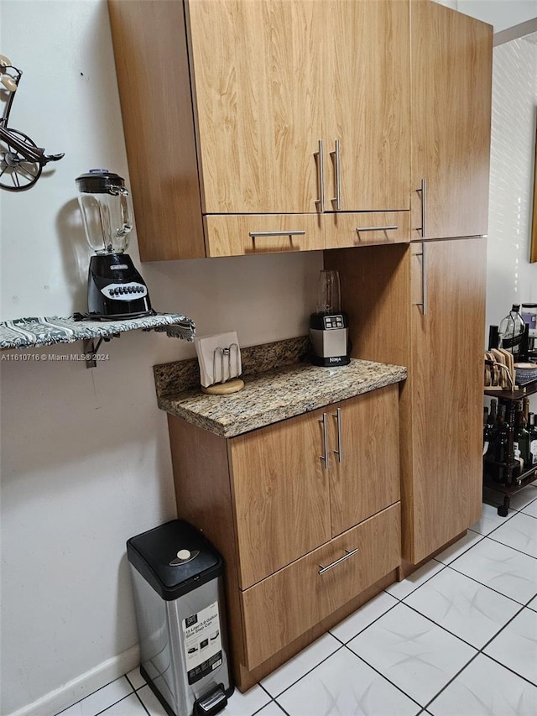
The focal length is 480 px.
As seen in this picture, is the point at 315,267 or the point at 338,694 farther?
the point at 315,267

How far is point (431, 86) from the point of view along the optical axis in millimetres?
1699

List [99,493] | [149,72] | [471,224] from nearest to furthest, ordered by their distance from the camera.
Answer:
[149,72] → [99,493] → [471,224]

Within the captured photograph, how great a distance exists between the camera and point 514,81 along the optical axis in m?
2.98

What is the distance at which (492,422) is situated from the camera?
262 centimetres

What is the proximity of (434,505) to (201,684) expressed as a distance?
43.7 inches

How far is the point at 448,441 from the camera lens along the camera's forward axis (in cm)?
203

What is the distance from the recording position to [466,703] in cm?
147

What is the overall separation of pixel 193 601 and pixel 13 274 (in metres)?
1.07

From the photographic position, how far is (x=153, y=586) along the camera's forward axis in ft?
4.73

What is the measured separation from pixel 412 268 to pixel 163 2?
112cm

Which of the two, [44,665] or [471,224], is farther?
[471,224]

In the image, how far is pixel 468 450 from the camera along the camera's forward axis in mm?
2143

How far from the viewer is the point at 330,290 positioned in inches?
79.4

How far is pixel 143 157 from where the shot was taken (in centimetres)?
143

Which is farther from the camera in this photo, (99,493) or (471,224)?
(471,224)

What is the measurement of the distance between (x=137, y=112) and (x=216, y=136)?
0.35 metres

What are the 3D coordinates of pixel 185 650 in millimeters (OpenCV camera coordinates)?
(-246, 870, 1433)

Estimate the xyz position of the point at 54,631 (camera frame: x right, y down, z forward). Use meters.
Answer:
(-0.67, 0.86, 1.52)

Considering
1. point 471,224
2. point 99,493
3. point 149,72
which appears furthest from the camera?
point 471,224

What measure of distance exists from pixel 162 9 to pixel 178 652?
5.84ft

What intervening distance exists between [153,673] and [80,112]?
1.78 meters

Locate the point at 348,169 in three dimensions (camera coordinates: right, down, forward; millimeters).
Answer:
(254, -595, 1521)
